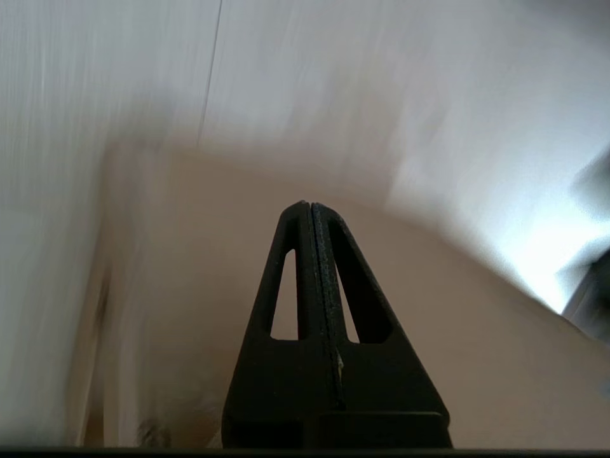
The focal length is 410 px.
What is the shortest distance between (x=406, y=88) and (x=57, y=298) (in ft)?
1.717

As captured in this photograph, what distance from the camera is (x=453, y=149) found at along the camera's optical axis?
0.665 meters

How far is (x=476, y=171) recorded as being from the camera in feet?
2.298

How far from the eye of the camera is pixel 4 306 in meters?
0.403

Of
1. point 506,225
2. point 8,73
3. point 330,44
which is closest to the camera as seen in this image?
point 8,73

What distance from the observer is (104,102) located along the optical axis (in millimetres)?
411

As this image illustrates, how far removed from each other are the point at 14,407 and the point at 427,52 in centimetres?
68.8

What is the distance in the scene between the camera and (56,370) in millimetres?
444

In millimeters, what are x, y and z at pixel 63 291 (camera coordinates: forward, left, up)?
(431, 265, -69)

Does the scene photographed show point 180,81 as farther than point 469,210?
No

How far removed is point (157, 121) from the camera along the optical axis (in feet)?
1.446

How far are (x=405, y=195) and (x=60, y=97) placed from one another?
0.468m

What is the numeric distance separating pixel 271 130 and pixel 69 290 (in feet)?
0.976

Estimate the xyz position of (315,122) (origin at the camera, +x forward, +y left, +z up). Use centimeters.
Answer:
(53.7, -1.2, 13.7)

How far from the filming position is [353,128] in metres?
0.568

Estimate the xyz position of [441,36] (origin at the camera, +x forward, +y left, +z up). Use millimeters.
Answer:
(607, -193, 275)

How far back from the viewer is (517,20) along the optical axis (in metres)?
0.634

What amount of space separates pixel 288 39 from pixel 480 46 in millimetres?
318

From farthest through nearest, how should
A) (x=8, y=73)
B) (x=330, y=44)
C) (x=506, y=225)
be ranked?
(x=506, y=225)
(x=330, y=44)
(x=8, y=73)

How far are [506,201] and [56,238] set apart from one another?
27.54 inches

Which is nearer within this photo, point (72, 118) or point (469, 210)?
point (72, 118)

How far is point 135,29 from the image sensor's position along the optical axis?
41.3 centimetres

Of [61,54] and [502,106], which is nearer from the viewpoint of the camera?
[61,54]
